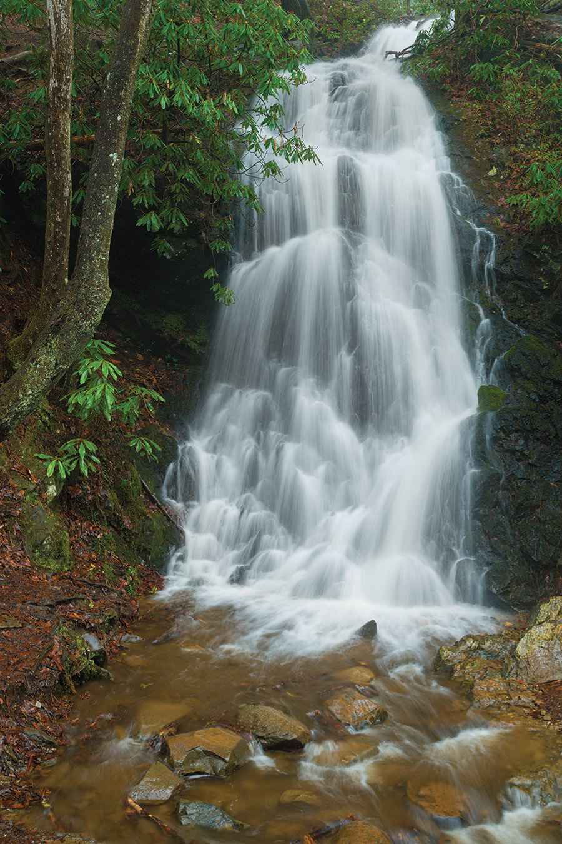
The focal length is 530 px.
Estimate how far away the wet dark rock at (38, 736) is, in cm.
351.8
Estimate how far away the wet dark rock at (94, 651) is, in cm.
467.2
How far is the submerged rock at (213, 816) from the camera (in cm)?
307.9
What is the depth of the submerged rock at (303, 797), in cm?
340.6
